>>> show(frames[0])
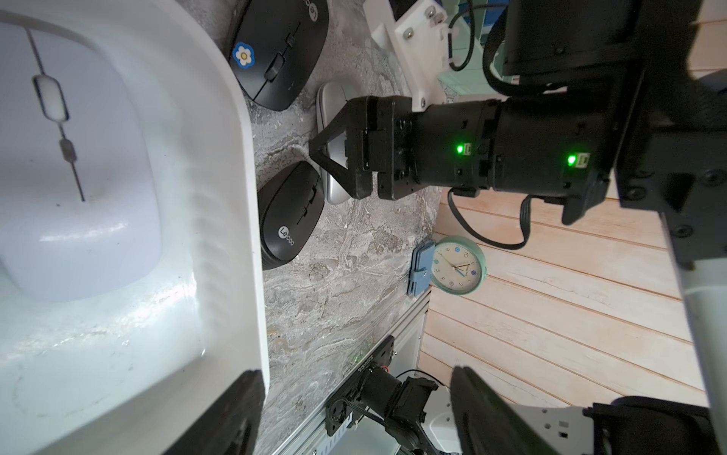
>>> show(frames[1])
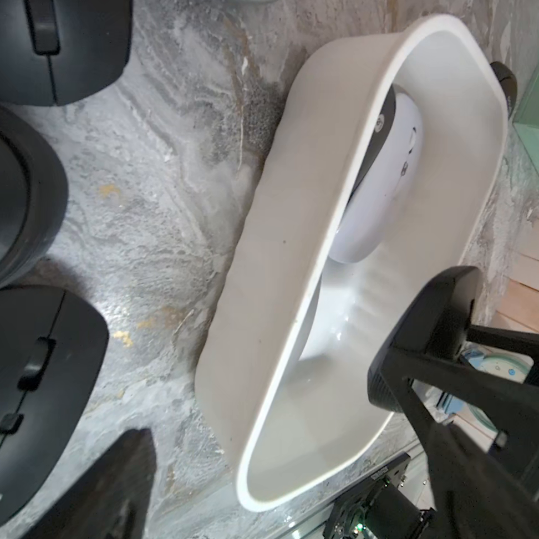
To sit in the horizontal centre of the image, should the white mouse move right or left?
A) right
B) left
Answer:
B
